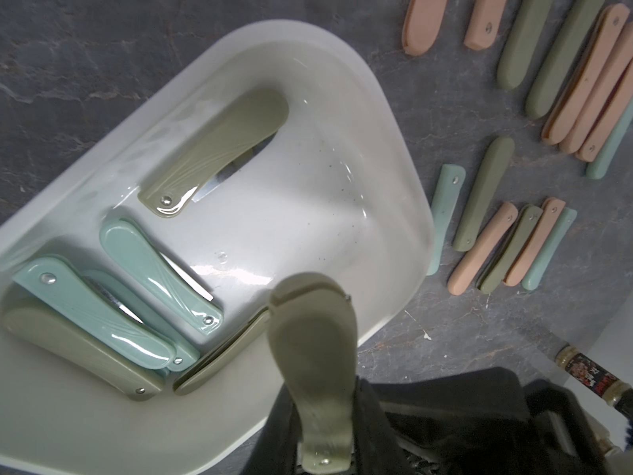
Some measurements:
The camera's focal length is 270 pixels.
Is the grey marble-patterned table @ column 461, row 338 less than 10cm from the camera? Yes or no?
No.

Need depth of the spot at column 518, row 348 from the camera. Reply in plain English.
From where the picture was taken, the spot at column 518, row 348 is about 38.1cm away.

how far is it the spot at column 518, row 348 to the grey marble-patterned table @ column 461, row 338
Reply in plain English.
A string stretched from the spot at column 518, row 348 to the grey marble-patterned table @ column 461, row 338 would measure 13.3cm.

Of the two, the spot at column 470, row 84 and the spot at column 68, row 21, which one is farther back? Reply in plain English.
Checking the spot at column 470, row 84 against the spot at column 68, row 21, the farther from the camera turns out to be the spot at column 470, row 84.

